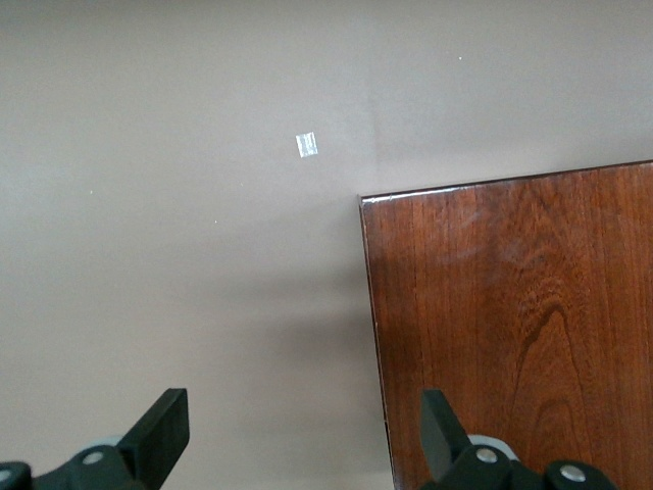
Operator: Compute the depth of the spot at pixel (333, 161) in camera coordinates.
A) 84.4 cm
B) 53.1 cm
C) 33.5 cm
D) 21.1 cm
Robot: B
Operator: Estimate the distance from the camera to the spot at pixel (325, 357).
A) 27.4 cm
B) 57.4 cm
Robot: B
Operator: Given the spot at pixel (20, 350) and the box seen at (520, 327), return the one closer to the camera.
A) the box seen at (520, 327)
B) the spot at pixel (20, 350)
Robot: A
